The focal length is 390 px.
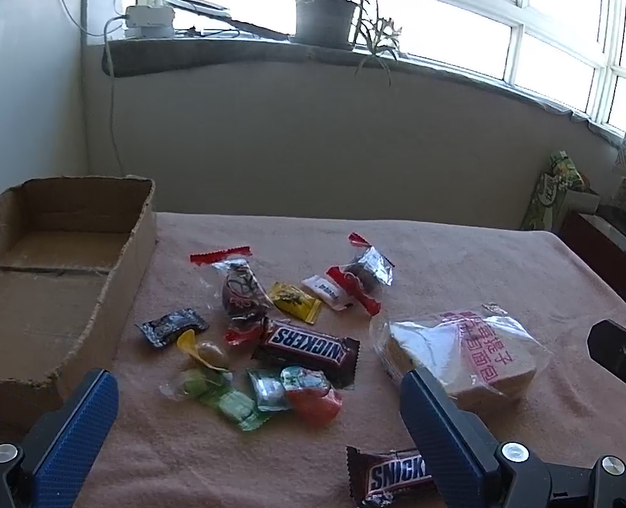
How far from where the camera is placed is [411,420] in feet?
0.323

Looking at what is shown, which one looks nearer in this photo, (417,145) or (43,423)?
(43,423)

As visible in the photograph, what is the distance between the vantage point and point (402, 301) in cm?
35.4

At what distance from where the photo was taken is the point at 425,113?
83.6 cm

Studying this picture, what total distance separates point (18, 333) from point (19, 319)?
0.66 inches

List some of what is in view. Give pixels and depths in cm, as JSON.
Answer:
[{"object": "cardboard box", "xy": [12, 301], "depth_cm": 25.7}]

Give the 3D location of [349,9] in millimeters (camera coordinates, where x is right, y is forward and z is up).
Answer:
(95, 720, 523)

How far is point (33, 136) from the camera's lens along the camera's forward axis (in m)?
0.486

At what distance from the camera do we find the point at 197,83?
2.336ft

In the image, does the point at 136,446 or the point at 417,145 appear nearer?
the point at 136,446

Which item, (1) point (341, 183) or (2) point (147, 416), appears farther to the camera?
(1) point (341, 183)

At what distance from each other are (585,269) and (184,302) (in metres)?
0.515

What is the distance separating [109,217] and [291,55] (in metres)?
0.540

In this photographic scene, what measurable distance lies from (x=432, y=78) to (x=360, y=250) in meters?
0.592

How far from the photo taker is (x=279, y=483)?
7.35 inches

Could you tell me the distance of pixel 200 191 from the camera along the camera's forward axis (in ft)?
2.702

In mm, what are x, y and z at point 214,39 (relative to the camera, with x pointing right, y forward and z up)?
(-183, 677, 431)

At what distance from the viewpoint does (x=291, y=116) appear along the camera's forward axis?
0.785 m
